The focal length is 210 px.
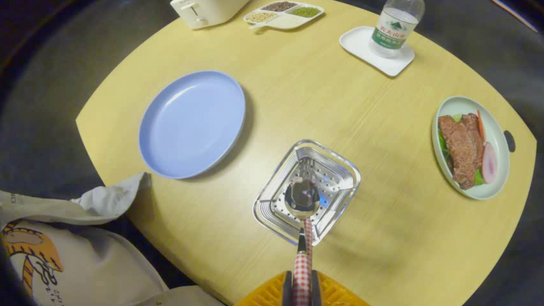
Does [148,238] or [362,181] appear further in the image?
[148,238]

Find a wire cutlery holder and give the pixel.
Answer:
(331,180)

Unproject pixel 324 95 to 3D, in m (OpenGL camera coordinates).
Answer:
(0.081, 0.112, -0.328)

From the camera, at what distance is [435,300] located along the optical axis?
191 mm

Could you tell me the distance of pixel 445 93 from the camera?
291 mm

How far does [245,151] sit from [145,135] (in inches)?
8.22

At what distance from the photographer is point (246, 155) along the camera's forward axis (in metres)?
0.32

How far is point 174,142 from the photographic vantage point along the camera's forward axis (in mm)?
350

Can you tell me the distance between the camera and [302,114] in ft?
1.07

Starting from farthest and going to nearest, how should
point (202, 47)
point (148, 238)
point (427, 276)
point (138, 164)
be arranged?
point (202, 47)
point (138, 164)
point (148, 238)
point (427, 276)

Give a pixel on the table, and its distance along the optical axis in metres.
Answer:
[302, 107], 0.329 metres

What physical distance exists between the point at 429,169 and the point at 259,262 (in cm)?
32.0

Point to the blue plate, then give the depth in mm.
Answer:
(193, 122), 352 mm

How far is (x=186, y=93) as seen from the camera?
0.37 m

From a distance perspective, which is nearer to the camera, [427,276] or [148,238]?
[427,276]

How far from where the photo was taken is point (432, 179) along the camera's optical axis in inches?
10.21

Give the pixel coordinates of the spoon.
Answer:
[302,235]

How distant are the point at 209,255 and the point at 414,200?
345mm

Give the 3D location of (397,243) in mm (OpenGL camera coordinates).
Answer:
(187, -150, -245)

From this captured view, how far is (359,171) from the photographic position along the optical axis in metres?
0.29

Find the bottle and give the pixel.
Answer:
[398,21]

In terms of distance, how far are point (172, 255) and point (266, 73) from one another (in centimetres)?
40.8
